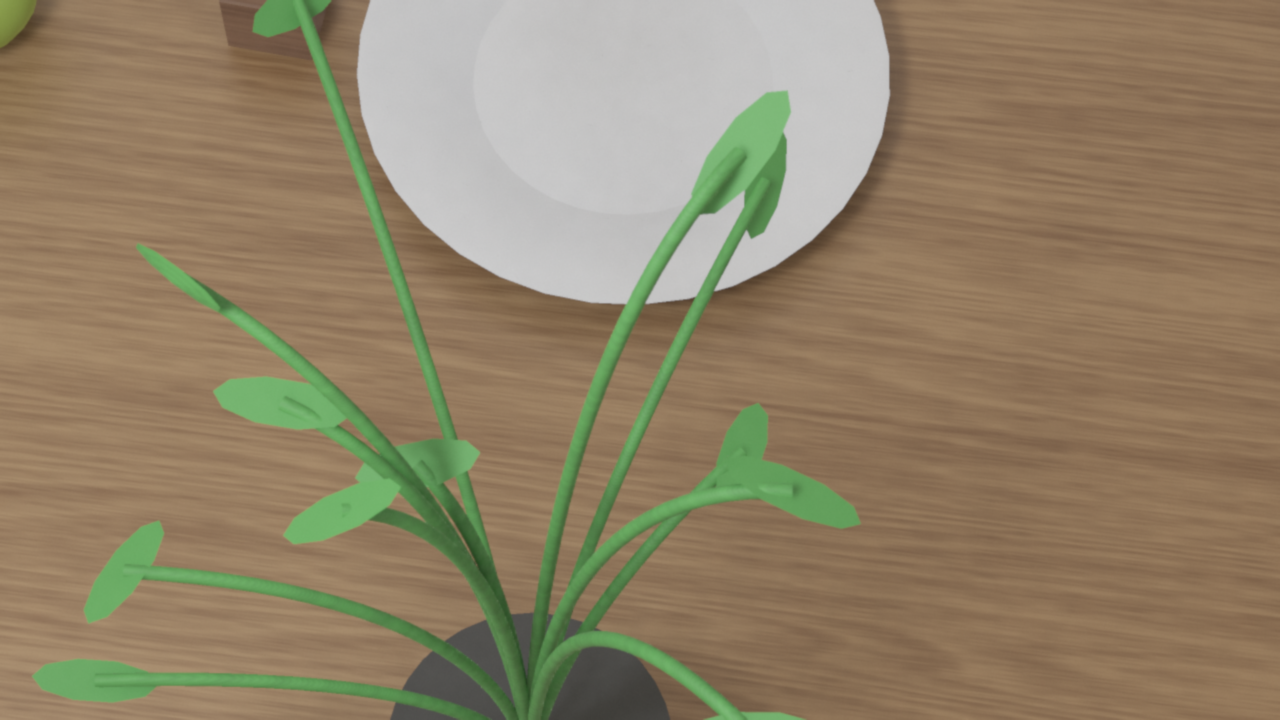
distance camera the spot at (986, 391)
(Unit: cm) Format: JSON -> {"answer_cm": 97.8}
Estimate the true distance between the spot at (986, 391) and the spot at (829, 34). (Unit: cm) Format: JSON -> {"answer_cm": 15.6}
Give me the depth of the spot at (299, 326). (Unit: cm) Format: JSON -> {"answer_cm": 98.1}
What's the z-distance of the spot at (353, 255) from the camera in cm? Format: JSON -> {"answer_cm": 99.4}
